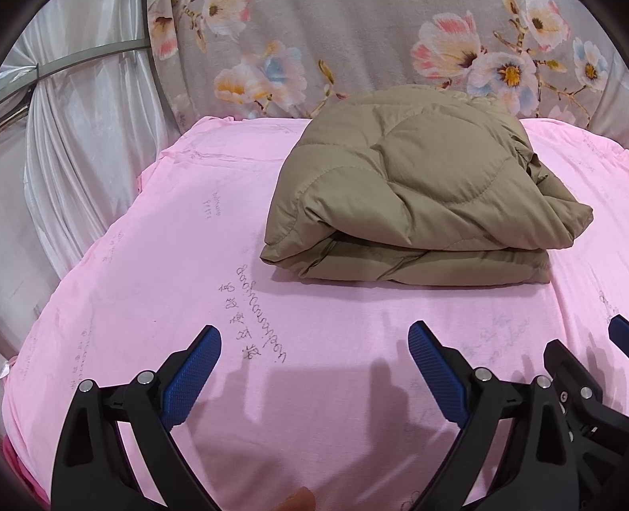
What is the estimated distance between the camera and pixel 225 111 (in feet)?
1.97

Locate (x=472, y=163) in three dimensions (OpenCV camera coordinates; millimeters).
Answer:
(97, -56, 119)

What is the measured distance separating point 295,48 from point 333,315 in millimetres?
585

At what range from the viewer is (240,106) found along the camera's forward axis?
58.0cm

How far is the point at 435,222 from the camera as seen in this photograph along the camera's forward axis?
12.5cm

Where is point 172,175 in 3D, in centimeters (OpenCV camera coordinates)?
(-29.8, -16.9, 43.0)

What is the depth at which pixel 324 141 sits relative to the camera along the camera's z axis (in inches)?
6.89

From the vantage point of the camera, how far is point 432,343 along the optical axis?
8.8cm

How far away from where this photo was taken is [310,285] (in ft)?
0.61

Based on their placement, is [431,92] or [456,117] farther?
[431,92]

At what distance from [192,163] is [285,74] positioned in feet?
1.05

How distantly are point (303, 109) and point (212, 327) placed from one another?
0.61 meters

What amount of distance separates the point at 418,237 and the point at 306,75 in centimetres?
55.4

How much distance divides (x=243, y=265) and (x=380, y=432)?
0.18 meters

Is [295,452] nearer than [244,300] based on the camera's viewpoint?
Yes

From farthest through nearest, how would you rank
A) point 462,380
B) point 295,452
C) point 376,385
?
point 376,385 > point 295,452 > point 462,380

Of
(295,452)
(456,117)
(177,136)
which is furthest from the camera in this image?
(177,136)

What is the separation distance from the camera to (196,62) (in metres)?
0.46

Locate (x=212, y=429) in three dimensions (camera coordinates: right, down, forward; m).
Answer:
(-0.061, 0.105, 0.109)

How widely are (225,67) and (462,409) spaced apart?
75.3 cm

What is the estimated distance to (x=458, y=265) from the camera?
13.9 centimetres

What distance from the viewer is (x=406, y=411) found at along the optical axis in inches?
4.09

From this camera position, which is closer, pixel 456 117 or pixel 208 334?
pixel 208 334
